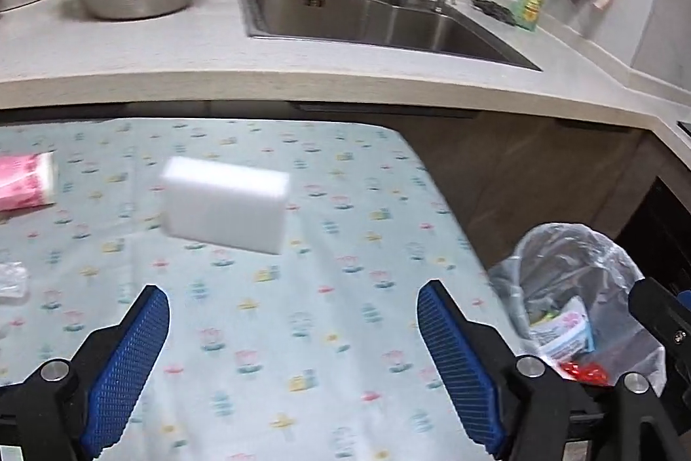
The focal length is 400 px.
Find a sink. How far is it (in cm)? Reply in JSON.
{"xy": [388, 21], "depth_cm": 92.7}
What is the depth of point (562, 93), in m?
0.598
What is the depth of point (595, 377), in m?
0.311
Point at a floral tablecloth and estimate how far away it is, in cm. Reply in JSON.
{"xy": [302, 408], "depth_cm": 23.7}
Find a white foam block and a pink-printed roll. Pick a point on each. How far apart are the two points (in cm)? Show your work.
White foam block: at (227, 212), depth ≈ 31.5 cm
Pink-printed roll: at (14, 182), depth ≈ 31.9 cm
Gap across the image ≈ 21.4 cm
Depth gap = 31.9 − 31.5 = 0.4 cm
Distance = √(gap across the image² + depth gap²) = √(21.4² + 0.4²) = 21.4 cm
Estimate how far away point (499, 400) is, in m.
0.064
